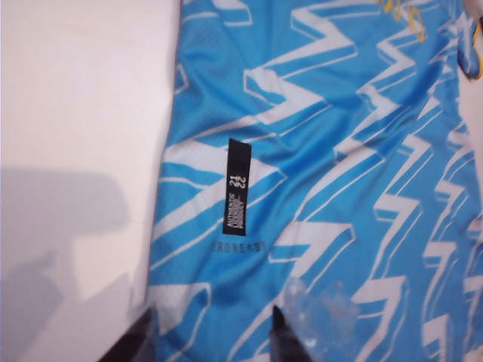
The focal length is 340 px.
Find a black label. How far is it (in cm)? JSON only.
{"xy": [238, 151], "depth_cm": 19.9}
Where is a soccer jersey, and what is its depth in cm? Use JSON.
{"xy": [318, 167], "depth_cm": 24.5}
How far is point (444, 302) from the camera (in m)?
0.358
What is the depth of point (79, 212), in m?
0.141
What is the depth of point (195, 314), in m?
0.166
